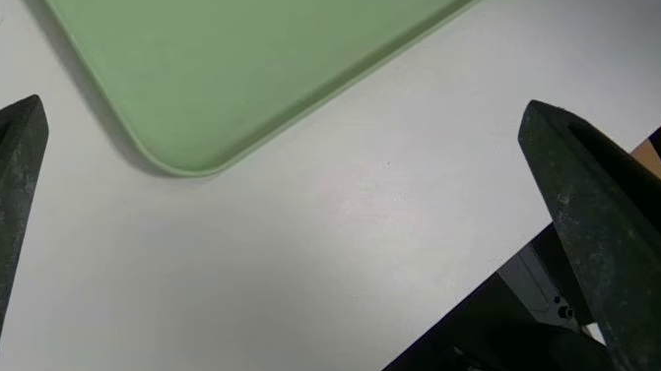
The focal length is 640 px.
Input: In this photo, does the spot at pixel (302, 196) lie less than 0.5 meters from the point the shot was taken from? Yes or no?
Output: yes
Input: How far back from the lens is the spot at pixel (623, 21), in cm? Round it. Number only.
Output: 46
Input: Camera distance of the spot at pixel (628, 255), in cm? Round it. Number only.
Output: 10
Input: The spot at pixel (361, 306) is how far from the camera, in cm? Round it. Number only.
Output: 36
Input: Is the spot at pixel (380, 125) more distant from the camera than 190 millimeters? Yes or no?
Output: yes
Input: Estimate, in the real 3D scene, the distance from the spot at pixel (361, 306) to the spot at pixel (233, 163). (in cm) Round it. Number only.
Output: 11
